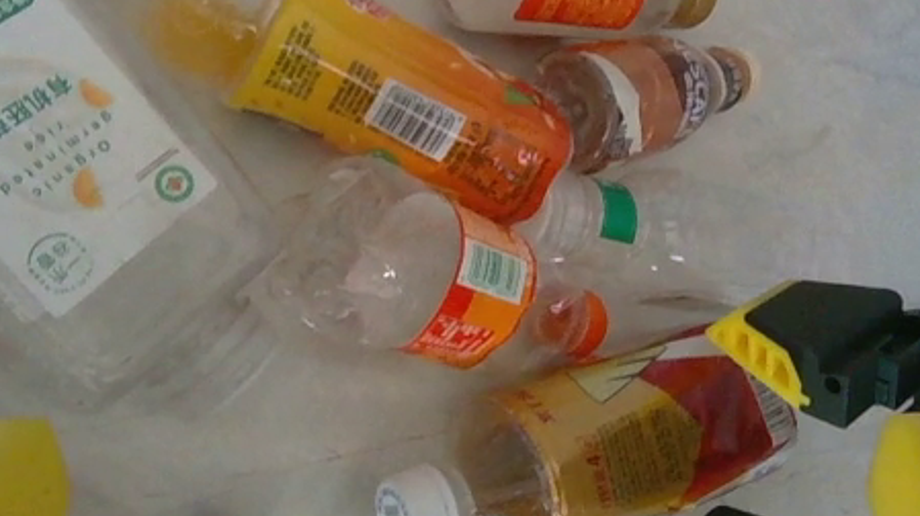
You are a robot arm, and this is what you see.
[request] If the robot's other arm moved the orange-label bottle seen at (359, 76) into line with this gripper, toward which side of the image would it move it?
Options: right | left
[reply] right
[request] As seen from the wrist camera, should the yellow-orange bottle seen at (251, 15) be pushed left or right so that it lines up with the gripper?
Options: left | right
[reply] right
[request] Is 0.09 metres of forward travel too little to carry the fingertips to the point where they line up with the yellow-orange bottle seen at (251, 15)?
Options: No | Yes
[reply] Yes
